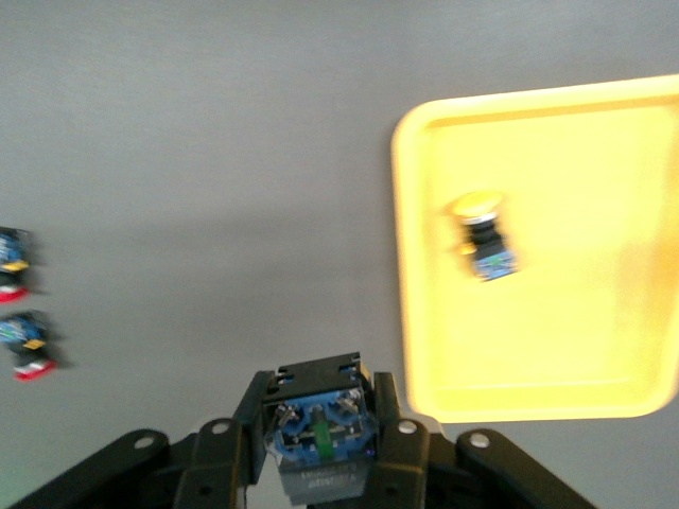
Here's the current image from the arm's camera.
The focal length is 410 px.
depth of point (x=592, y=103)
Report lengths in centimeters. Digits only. 32.9
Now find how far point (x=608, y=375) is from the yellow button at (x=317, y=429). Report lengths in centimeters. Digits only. 43.9
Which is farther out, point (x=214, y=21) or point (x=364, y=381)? point (x=214, y=21)
